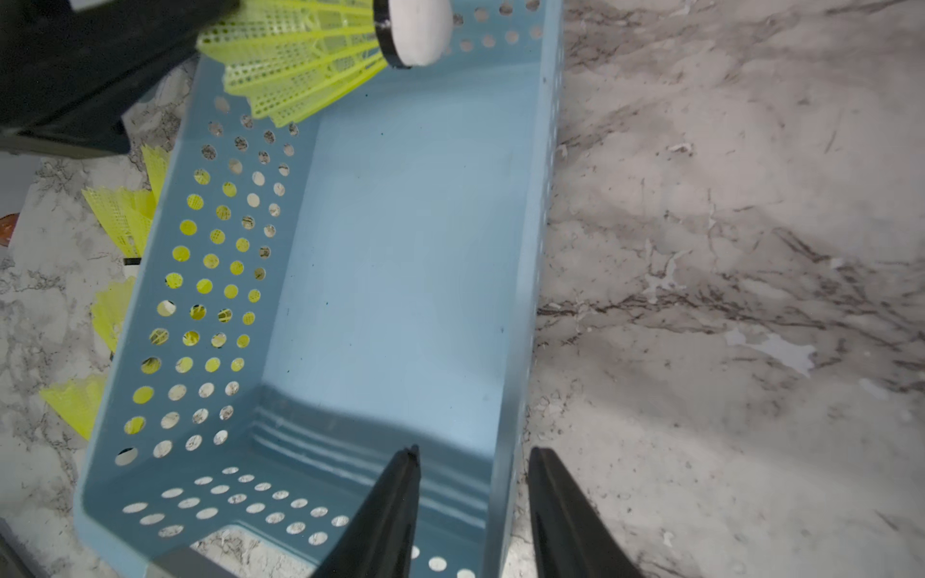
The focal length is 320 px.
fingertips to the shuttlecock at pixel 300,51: 13.8 centimeters
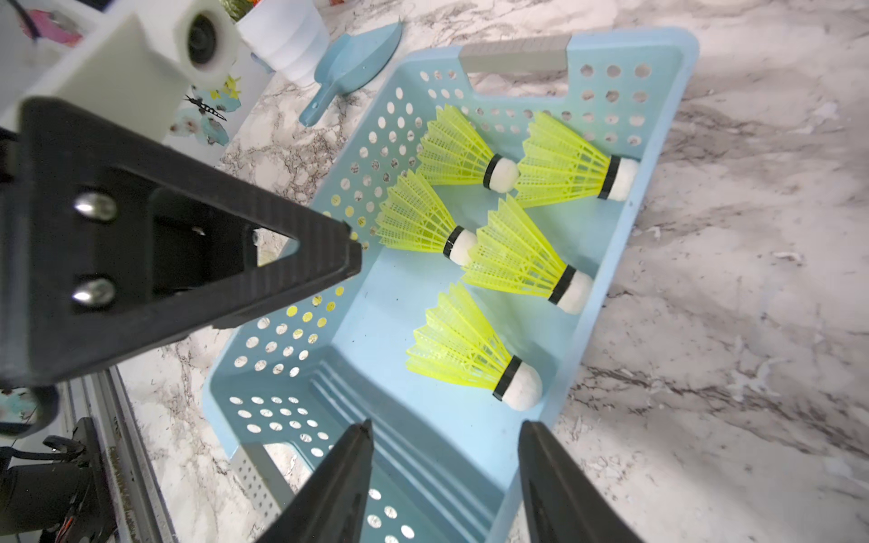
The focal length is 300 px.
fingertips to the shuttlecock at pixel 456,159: 20.3 centimeters
